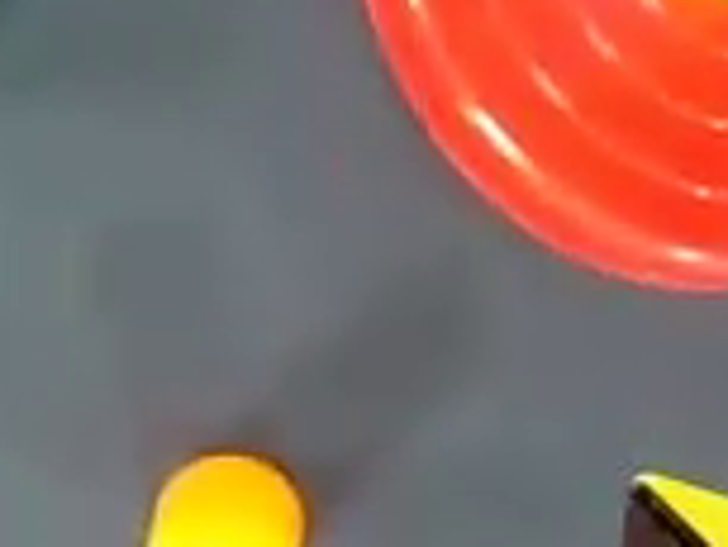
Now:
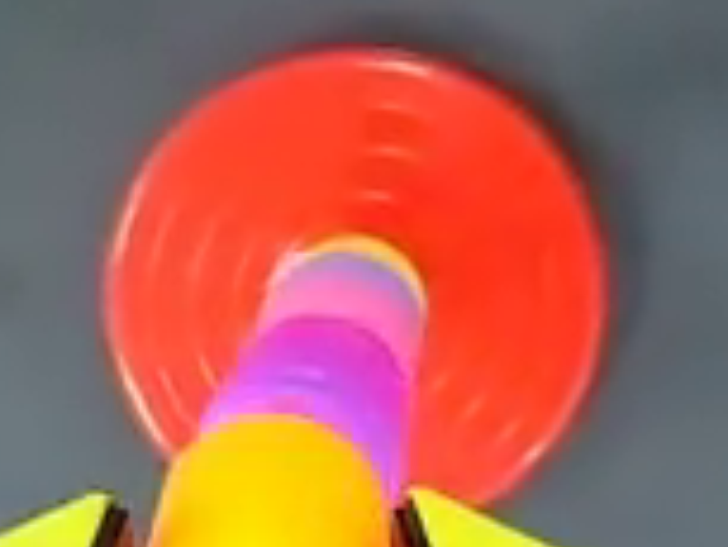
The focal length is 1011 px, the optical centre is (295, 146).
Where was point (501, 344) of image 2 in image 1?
out of view
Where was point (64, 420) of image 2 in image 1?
[318, 216]
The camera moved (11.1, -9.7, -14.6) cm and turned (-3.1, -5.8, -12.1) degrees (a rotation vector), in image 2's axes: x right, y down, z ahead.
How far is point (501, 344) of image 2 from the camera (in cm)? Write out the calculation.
In image 1: out of view, so can't triangulate
Depth ≈ 32.3 cm
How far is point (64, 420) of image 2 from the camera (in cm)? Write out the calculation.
In image 1: (318, 216)
Lens distortion: too large to triangulate
Depth ≈ 36.2 cm
